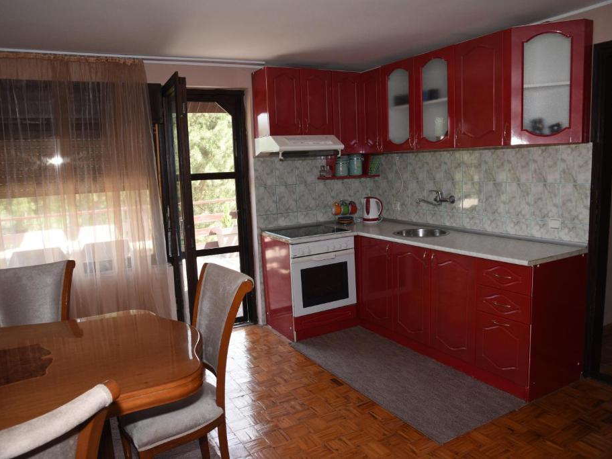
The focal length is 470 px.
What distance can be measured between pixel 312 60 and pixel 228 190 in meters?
1.39

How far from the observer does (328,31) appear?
10.5ft

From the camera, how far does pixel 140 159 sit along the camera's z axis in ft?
12.0

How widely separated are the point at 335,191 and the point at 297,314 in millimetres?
1377

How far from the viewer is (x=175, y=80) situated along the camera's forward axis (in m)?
3.10

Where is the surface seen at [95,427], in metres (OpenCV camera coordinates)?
(-0.54, 0.51, 1.19)

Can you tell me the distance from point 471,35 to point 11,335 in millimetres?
3485

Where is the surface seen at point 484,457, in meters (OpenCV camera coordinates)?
(0.90, 1.15, 2.37)

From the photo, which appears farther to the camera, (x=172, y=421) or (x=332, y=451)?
(x=332, y=451)

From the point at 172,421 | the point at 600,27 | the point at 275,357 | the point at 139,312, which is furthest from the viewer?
the point at 275,357

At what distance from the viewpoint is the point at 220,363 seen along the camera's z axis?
207 centimetres

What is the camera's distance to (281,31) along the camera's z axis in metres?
3.12

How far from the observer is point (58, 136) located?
3.40m

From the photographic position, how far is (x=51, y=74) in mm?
3354

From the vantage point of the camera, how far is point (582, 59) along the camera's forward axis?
9.26 feet

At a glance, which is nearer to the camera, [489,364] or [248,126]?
[489,364]

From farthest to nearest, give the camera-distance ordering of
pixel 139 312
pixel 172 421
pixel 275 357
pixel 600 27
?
pixel 275 357, pixel 600 27, pixel 139 312, pixel 172 421

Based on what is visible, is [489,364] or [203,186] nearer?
[489,364]

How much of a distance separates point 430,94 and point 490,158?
2.22 ft

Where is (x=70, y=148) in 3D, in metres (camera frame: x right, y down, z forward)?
(-1.74, -0.60, 3.43)

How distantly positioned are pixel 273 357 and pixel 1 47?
9.76ft

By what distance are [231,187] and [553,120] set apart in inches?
106

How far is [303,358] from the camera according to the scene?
368 centimetres
